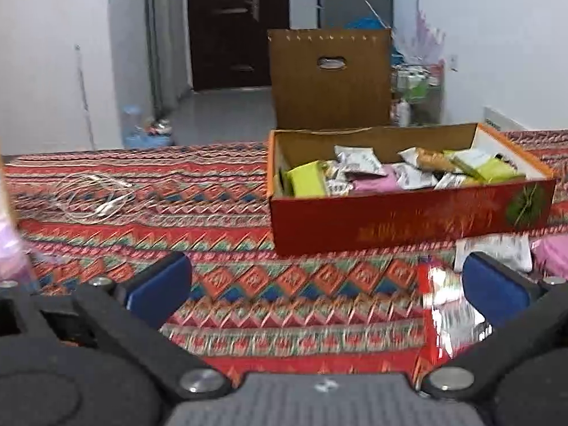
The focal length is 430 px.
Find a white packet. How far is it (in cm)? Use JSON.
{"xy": [358, 160], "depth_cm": 59.8}
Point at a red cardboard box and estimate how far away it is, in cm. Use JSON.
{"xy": [377, 220], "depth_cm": 43.3}
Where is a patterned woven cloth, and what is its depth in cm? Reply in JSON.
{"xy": [260, 310], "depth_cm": 35.6}
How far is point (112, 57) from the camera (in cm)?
256.0
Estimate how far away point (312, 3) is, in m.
4.664
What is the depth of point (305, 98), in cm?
133.9
